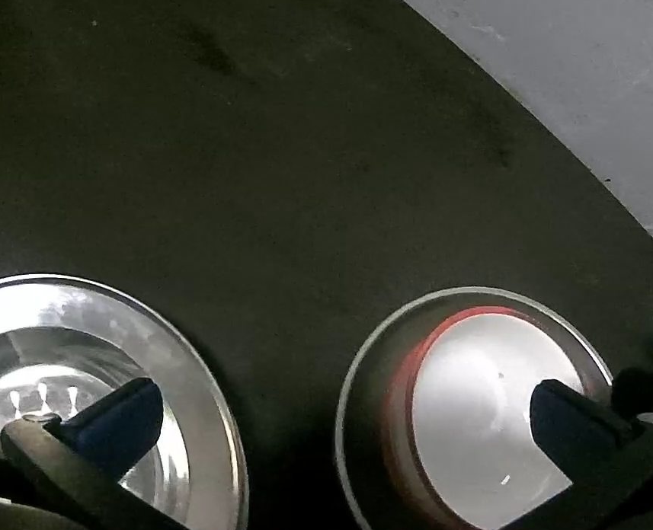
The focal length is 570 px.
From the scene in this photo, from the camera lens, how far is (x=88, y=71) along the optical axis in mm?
289

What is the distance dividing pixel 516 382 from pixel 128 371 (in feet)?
0.444

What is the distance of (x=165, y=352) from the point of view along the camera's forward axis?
19.9 cm

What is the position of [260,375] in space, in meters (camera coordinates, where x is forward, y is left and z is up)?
(0.226, 0.027, -0.045)

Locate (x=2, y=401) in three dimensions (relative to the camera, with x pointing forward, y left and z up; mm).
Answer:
(179, 119, -51)

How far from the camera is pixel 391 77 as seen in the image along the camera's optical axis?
348 millimetres

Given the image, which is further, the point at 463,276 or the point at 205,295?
the point at 463,276

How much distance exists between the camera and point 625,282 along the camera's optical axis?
305mm

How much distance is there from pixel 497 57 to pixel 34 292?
0.331m

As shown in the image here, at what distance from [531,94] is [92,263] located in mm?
300

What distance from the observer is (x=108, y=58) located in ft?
0.979

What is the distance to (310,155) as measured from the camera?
11.59 inches

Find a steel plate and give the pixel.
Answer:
(363,394)

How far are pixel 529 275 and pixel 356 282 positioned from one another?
0.098m

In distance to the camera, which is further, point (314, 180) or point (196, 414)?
point (314, 180)

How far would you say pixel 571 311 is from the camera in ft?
0.929

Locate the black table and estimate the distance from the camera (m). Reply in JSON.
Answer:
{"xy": [188, 105], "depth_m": 0.293}

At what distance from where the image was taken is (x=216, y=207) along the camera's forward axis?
0.865ft
